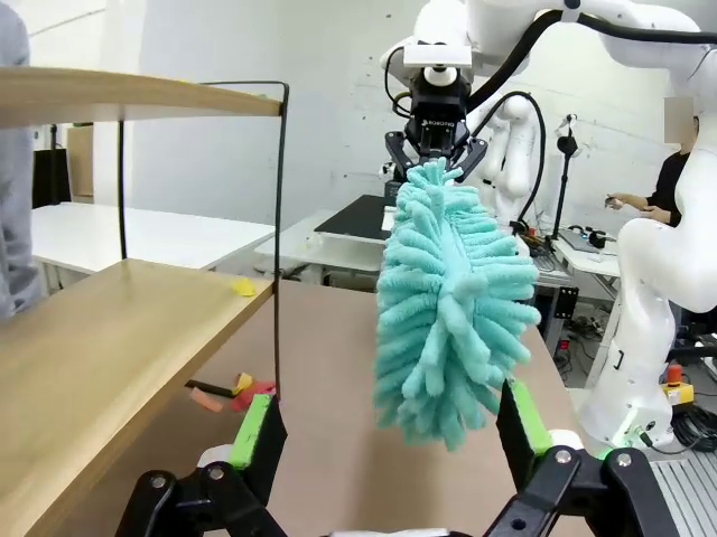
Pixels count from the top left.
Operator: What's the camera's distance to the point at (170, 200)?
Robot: 75.0 in.
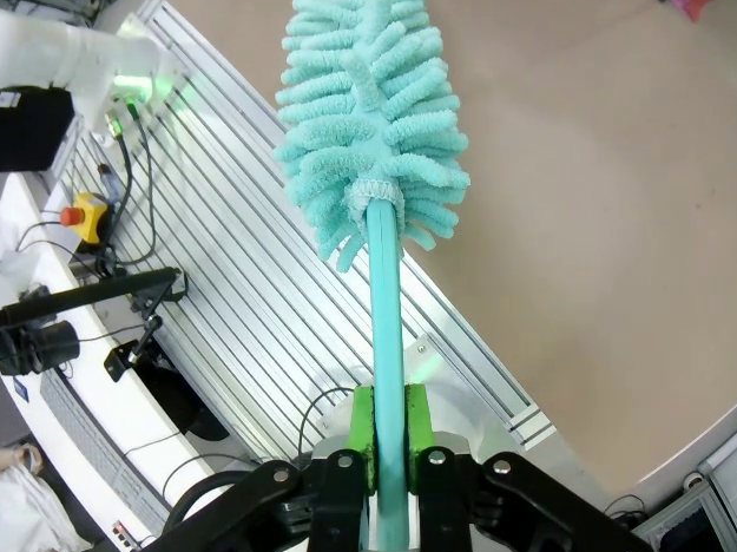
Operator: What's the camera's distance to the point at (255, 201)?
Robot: 24.8 in.
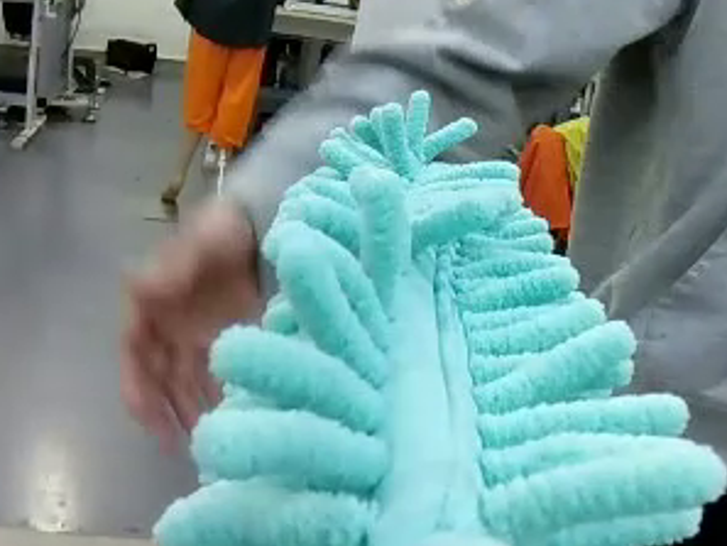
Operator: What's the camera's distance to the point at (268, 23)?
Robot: 128.7 in.
